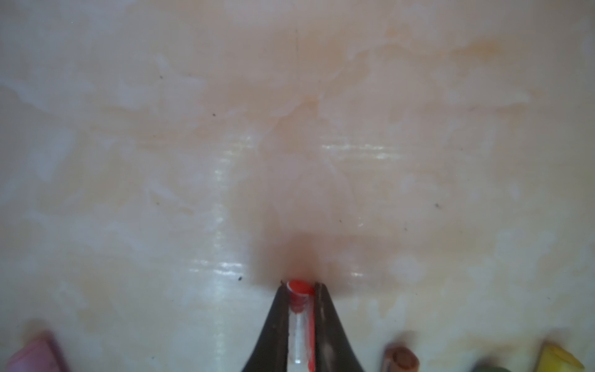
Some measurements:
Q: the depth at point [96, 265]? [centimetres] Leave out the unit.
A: 9.2
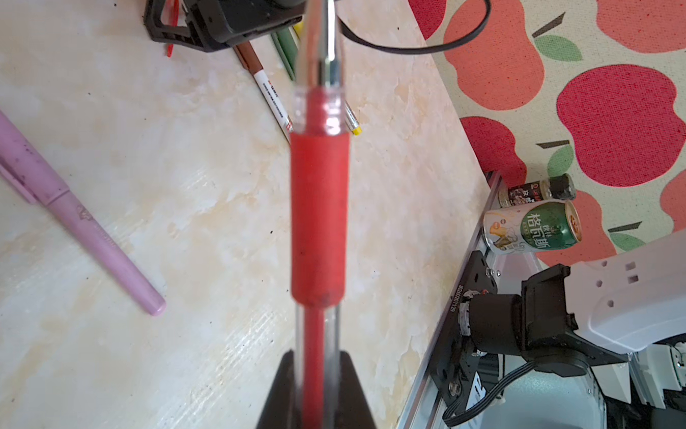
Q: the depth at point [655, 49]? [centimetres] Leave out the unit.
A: 47.1
